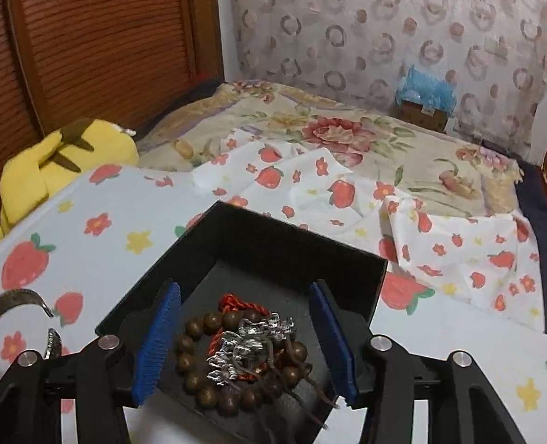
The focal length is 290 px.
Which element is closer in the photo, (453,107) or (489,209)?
(489,209)

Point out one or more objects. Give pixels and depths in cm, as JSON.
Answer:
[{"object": "silver charm", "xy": [251, 344], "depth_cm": 17.2}]

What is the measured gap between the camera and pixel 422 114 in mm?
1424

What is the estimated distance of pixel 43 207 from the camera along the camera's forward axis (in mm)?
299

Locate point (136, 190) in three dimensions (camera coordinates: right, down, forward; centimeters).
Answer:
(-16.4, -3.7, 31.8)

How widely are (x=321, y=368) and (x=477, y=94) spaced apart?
1952 millimetres

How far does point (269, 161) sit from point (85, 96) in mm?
634

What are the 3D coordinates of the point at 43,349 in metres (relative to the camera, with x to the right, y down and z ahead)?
(-0.188, 0.110, 0.167)

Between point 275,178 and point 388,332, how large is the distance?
1.701ft

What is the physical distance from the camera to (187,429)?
142 millimetres

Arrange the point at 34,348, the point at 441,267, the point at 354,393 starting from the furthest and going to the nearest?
the point at 441,267 > the point at 34,348 > the point at 354,393

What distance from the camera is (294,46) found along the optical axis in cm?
173.6

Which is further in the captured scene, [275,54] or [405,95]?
[275,54]

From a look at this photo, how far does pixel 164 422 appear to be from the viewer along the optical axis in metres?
0.144

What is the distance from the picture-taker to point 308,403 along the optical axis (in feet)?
0.511

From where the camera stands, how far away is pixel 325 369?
17.4 cm

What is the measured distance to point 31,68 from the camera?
0.500 meters

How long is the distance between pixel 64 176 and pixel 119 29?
23.61 inches
